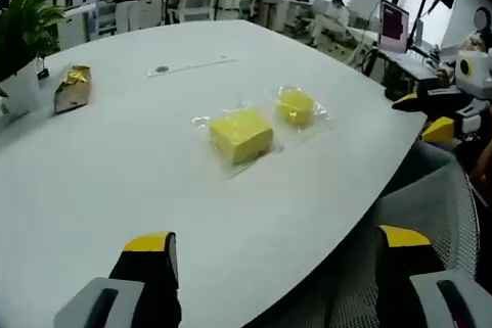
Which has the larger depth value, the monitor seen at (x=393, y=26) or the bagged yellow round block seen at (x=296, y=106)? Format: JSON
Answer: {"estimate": "monitor"}
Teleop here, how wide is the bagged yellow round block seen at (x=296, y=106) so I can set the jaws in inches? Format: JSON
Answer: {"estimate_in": 3}
